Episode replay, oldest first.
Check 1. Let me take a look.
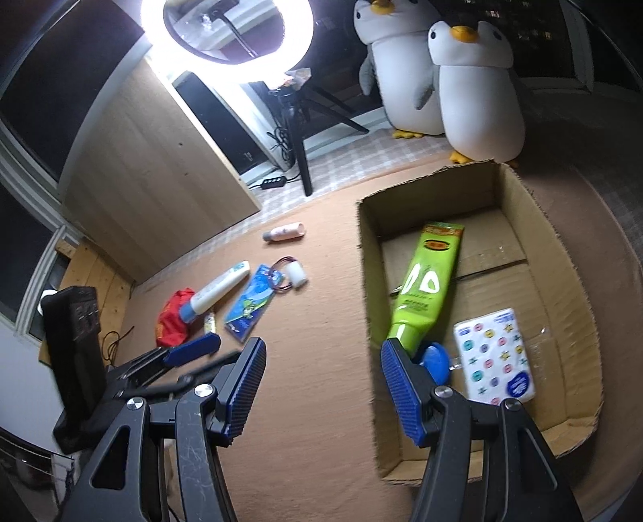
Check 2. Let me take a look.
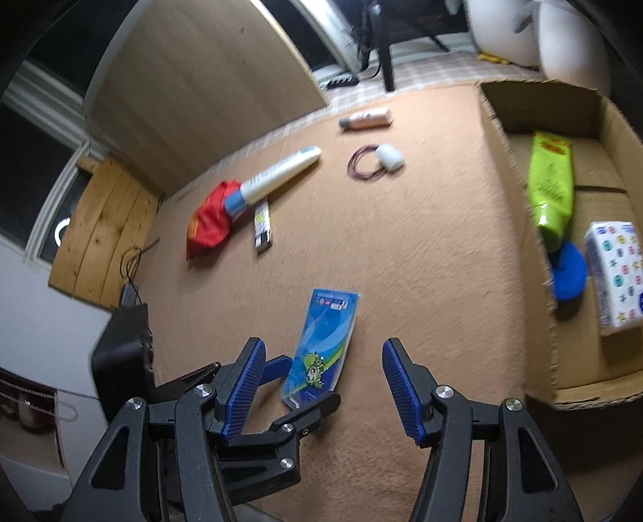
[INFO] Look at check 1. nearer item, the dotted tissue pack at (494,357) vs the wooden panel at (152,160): The dotted tissue pack.
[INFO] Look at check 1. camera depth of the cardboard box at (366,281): 20.5 centimeters.
